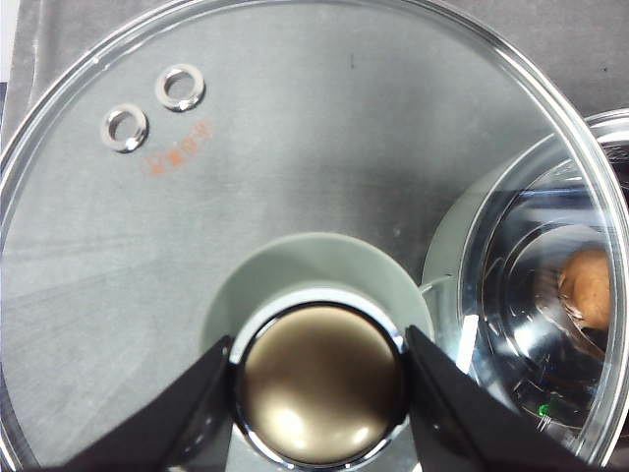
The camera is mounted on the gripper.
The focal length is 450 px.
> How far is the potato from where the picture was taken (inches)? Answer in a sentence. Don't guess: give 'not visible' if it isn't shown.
Seen from the camera, the potato lies at a depth of 12.7 in.
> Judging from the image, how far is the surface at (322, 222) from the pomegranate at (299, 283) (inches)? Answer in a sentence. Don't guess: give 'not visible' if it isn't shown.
not visible
